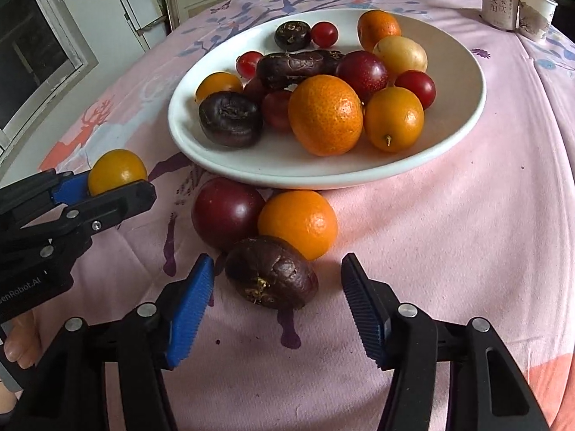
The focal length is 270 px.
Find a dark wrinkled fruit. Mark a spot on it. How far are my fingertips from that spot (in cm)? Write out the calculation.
Where the fingertips would meet: pixel (281, 264), depth ≈ 12.9 cm
Dark wrinkled fruit: pixel (271, 273), depth ≈ 10.1 cm
Forward = object depth − fingertip depth = 10.1 − 12.9 = -2.8 cm
Right of the fingertips ≈ -0.4 cm
Down from the fingertips ≈ -0.5 cm
Total distance = √(forward² + right² + down²) = √((-2.8)² + (-0.4)² + (-0.5)²) = 2.9 cm
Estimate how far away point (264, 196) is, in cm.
14.2
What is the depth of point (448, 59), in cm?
17.0
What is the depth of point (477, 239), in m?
0.112
